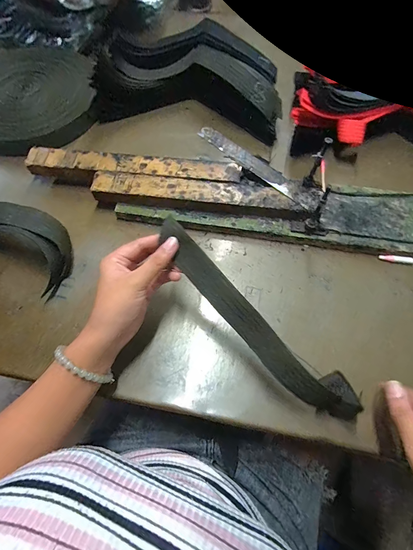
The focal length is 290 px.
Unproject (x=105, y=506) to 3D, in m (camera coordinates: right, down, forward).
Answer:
(-0.063, 0.144, 0.179)

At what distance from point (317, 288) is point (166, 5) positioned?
0.817 metres

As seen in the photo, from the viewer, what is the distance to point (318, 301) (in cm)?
38.4

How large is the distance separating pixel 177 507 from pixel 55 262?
318 millimetres

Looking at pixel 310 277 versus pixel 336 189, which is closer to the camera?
pixel 310 277

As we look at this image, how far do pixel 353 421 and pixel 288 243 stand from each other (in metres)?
0.234

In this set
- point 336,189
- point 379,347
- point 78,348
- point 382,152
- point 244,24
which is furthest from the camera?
point 244,24

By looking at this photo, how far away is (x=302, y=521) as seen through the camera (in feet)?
1.286

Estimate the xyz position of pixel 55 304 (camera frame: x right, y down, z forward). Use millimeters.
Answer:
(-203, 40, 388)

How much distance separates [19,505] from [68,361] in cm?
12.0

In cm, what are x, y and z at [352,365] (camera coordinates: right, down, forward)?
(17.5, 10.8, 34.6)

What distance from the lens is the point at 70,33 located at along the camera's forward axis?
1.848 ft

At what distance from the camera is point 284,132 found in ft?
1.689

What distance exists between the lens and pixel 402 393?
27.0cm

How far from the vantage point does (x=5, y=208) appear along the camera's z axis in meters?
0.391

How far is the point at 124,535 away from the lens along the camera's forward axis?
0.169 meters

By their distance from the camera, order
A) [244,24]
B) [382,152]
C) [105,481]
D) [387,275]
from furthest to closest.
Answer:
[244,24], [382,152], [387,275], [105,481]

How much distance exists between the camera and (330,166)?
48.6 centimetres

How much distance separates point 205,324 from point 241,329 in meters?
0.087

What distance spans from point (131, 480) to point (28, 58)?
0.800m

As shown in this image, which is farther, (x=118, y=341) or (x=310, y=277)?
(x=310, y=277)

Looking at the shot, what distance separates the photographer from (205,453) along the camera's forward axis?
1.352 feet

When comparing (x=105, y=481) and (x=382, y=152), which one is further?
(x=382, y=152)
